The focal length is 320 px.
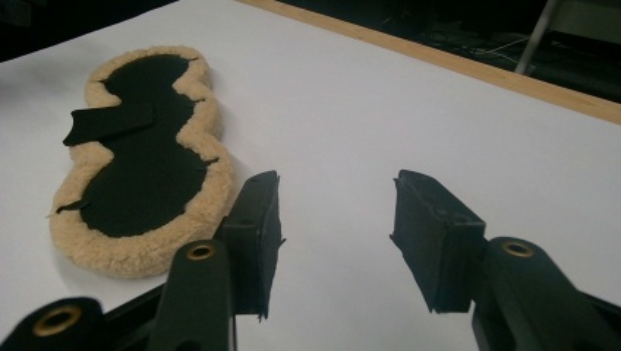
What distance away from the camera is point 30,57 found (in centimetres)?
43.8

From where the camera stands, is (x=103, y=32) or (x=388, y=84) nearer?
(x=388, y=84)

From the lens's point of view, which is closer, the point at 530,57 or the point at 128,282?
the point at 128,282

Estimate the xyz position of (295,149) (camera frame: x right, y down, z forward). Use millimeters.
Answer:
(-14, -24, 301)

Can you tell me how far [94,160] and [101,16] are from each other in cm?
47.3

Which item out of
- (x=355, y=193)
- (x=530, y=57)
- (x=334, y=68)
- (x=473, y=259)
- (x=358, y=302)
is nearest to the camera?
(x=473, y=259)

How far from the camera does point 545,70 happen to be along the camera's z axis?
5.698 feet

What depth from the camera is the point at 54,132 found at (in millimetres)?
329

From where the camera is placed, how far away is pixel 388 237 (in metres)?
0.237

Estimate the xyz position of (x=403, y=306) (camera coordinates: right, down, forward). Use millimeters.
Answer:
(60, 84, 204)

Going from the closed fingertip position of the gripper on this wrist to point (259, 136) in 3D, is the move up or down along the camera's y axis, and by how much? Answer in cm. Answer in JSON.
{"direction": "up", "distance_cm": 4.5}

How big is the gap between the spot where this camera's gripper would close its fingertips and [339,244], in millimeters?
130

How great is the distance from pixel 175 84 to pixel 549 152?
0.374m

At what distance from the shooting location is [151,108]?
0.988 ft

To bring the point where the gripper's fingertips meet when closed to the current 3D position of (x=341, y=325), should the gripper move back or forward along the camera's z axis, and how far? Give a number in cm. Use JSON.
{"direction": "forward", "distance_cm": 8.4}

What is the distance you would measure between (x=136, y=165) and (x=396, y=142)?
22.9 centimetres

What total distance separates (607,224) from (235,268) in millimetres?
300

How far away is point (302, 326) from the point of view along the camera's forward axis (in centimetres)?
19.7

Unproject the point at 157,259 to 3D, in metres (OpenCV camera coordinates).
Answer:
(-0.100, 0.055, 0.207)

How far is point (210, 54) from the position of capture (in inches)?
16.98

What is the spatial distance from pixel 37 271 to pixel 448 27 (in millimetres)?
2262

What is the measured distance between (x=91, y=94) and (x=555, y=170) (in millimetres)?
451

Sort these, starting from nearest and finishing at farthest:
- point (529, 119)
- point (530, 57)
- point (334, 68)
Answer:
point (529, 119)
point (334, 68)
point (530, 57)

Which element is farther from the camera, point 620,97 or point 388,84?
point 620,97

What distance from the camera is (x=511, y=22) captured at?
5.978ft

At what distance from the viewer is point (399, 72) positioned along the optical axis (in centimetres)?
39.1

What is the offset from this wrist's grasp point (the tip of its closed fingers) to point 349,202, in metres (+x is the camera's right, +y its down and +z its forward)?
(0.023, 0.016, 0.147)
